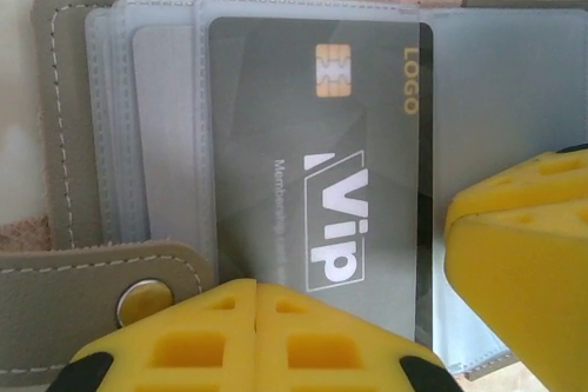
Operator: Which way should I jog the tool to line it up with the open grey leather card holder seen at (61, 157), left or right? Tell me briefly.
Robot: From what I can see, left.
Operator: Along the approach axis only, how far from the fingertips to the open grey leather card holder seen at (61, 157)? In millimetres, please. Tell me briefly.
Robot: Around 7mm forward.
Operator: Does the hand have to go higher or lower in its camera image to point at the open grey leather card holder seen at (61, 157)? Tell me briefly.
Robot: That's a move up.
